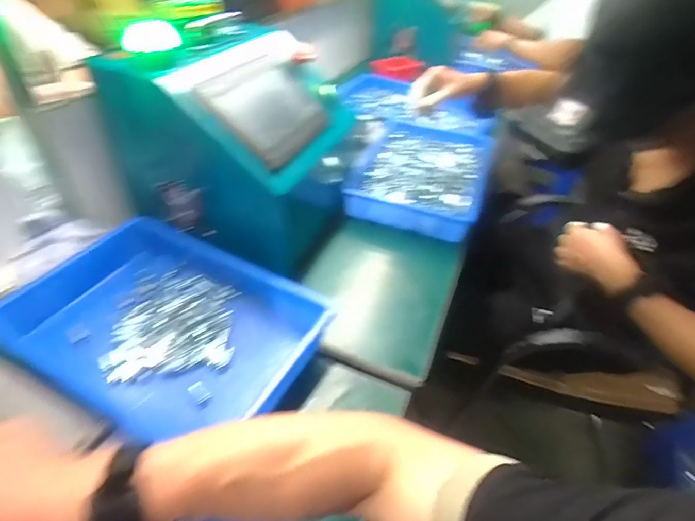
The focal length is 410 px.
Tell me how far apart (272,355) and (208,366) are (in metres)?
0.08

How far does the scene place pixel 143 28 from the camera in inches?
19.89

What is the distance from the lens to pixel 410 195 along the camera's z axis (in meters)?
0.80

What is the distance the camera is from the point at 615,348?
86.6 centimetres

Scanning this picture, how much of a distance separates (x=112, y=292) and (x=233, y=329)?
0.19 m

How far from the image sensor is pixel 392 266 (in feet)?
2.77

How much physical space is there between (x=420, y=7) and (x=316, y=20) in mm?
443

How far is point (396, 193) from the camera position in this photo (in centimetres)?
81.7

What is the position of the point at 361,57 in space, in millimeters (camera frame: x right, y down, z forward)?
(57, -809, 1621)

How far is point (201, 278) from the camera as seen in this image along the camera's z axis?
2.033ft

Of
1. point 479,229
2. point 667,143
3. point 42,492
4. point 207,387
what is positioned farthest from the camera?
point 479,229

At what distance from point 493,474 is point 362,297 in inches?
25.12

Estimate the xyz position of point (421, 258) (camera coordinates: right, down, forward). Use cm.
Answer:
(14.5, -0.4, 79.9)

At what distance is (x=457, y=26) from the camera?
141.2 centimetres

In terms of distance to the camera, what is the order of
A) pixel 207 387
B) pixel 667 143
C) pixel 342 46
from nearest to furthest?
pixel 207 387 → pixel 667 143 → pixel 342 46

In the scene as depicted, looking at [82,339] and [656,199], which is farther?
[656,199]

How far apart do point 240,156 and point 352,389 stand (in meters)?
0.34

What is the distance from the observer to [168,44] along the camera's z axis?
521mm

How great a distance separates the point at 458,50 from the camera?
1.50 metres

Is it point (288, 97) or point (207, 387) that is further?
point (288, 97)

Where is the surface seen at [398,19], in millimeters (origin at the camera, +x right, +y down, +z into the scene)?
(181, -852, 1436)

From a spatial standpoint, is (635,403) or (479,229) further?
(479,229)

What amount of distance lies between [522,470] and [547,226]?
0.90 m
